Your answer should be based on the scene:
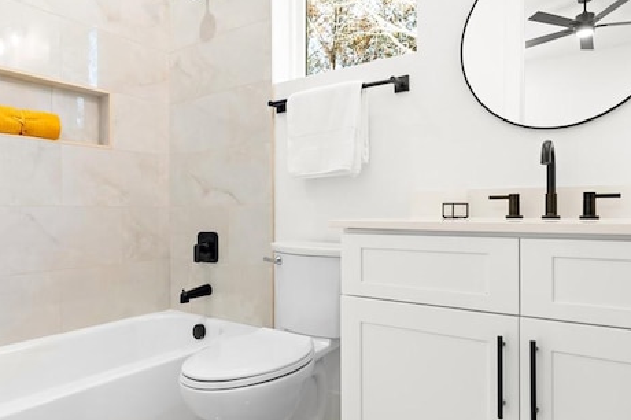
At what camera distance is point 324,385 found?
1.68 meters

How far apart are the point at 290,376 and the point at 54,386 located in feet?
3.85

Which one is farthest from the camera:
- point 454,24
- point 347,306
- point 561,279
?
point 454,24

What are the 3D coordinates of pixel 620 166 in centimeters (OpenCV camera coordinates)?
(93, -13, 128)

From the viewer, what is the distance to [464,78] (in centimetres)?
155

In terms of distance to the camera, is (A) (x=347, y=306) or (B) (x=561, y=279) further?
(A) (x=347, y=306)

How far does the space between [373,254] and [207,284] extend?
1335mm

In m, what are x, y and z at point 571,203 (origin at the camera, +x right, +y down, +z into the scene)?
(0.82, -0.02, 1.34)

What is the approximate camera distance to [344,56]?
2.02 meters

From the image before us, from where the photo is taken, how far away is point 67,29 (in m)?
2.06

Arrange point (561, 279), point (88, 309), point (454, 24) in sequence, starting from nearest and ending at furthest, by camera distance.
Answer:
point (561, 279), point (454, 24), point (88, 309)

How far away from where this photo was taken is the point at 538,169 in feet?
4.62

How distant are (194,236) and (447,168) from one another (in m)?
1.41

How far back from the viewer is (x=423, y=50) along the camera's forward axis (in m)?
1.66

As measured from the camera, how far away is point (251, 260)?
82.9 inches

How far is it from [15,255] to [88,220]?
0.34 metres

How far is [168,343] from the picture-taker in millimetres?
2232

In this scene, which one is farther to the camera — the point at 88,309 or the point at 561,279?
the point at 88,309

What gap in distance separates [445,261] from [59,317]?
1786 millimetres

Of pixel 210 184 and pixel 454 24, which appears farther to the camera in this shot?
pixel 210 184

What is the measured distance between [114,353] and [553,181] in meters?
2.03

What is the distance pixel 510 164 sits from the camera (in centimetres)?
145

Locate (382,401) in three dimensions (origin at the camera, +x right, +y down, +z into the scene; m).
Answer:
(0.18, 0.52, 1.11)
